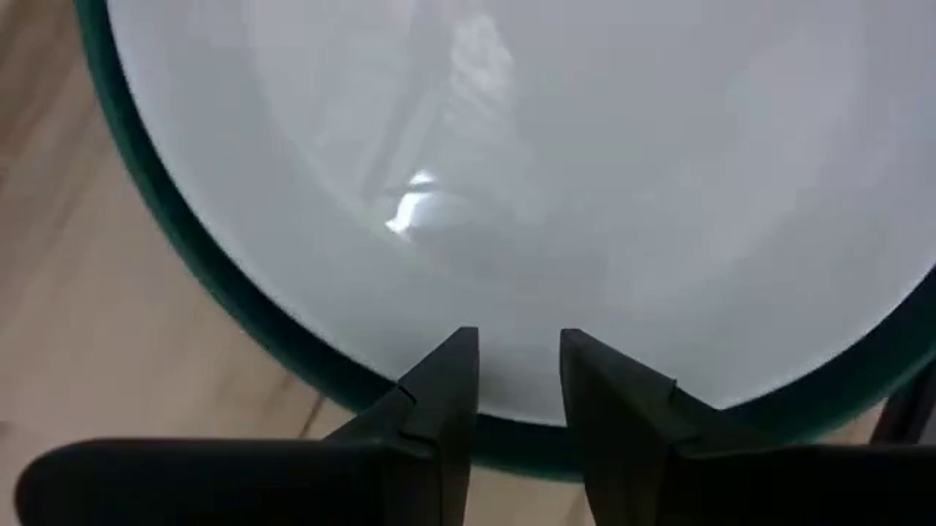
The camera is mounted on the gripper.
What 3D move, in the hand's own frame, puts the fingertips on the white plate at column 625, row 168, in cm? No need to be exact. Don't use digits.
Right four centimetres / up three centimetres / forward five centimetres
